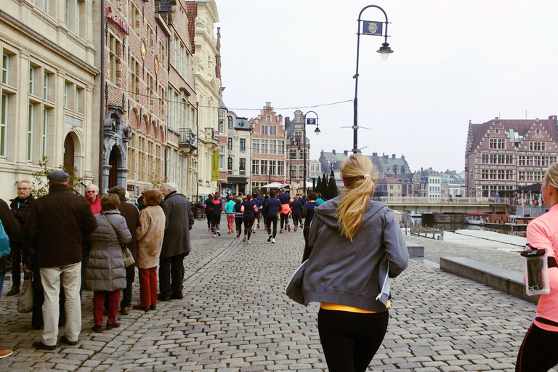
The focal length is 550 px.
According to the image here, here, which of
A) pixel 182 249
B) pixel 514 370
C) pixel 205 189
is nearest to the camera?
pixel 514 370

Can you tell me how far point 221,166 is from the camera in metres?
62.7

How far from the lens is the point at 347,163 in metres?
2.97

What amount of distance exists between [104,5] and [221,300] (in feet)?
48.4

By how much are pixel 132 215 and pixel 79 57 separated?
12067 mm

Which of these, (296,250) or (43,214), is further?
(296,250)

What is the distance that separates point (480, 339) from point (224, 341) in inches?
104

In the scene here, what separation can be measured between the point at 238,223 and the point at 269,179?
190 ft

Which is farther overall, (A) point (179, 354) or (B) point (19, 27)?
(B) point (19, 27)

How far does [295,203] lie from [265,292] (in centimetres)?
1609

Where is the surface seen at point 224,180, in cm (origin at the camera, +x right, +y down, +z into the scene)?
(-587, -59, 5962)

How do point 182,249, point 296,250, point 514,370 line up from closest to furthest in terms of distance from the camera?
point 514,370
point 182,249
point 296,250

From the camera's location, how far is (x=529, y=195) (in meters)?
77.8

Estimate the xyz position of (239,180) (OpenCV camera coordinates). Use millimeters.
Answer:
(-5558, -765, 77188)

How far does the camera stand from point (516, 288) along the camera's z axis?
816cm

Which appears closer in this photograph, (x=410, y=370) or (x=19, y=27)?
(x=410, y=370)

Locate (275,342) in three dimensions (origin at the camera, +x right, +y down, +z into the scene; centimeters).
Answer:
(-4, 159, 557)

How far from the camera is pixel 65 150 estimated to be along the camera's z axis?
17328mm

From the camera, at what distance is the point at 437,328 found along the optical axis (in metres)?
6.18

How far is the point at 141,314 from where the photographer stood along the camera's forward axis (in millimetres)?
7035

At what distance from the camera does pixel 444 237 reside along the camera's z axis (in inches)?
1026

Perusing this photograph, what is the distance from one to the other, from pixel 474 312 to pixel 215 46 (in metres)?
46.4

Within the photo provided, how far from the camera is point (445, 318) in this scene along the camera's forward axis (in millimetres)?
6668
